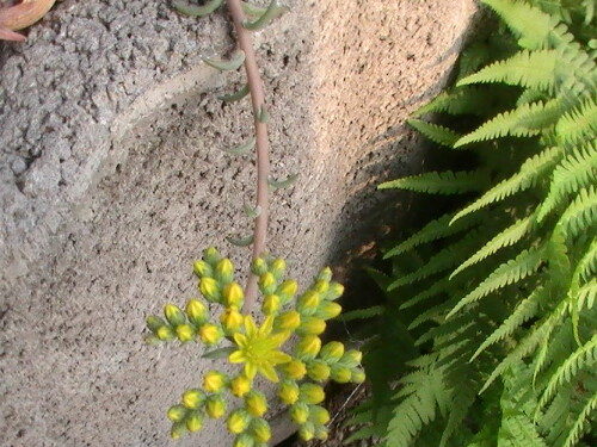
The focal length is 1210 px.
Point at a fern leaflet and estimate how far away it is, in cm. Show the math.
Position in the image: (516, 181)
Opposite edges: (450, 223), (560, 151)
Span in pixels = √((560 − 450)² + (223 − 151)²) = 131 px
Real span ≈ 3.9 cm
Distance from the camera = focal length × real span ÷ span in pixels = 1210 × 3.9 ÷ 131 = 36.0 cm
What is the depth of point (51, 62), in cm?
31.4
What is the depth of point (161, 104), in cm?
32.1
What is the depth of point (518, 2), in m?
0.361
